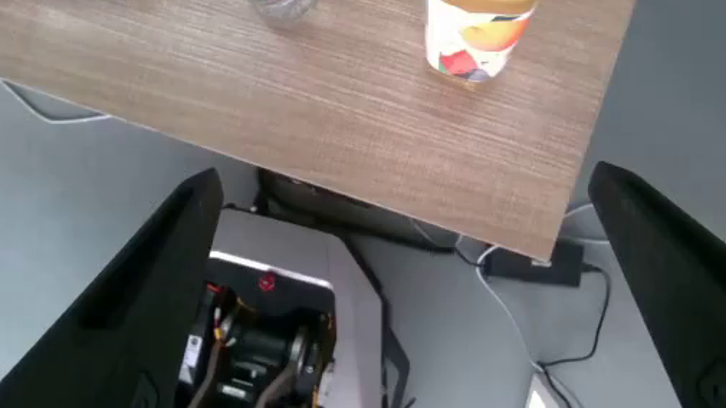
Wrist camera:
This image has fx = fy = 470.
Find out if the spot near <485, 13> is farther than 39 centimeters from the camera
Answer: No.
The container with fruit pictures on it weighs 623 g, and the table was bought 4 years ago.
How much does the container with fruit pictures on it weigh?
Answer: The container with fruit pictures on it weighs 623 g.
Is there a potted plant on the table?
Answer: No, there isn't.
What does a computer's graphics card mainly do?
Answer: A graphics card mainly processes and renders the images shown on a display.
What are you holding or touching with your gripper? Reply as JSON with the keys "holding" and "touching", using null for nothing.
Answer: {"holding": null, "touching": null}
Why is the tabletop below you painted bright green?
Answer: It isn't green; it's brown.
